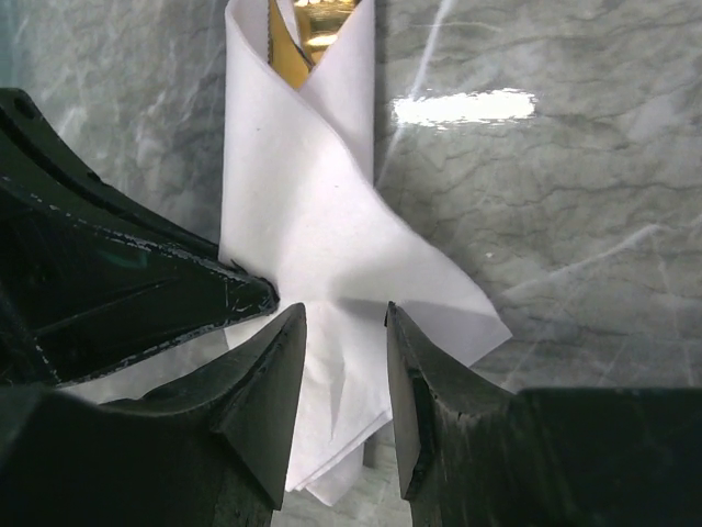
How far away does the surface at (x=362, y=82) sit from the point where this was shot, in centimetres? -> 14.7
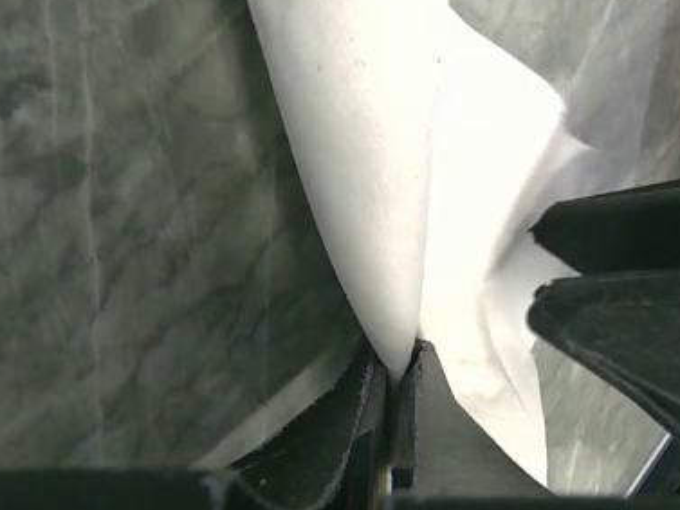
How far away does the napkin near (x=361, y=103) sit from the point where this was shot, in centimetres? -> 11.3
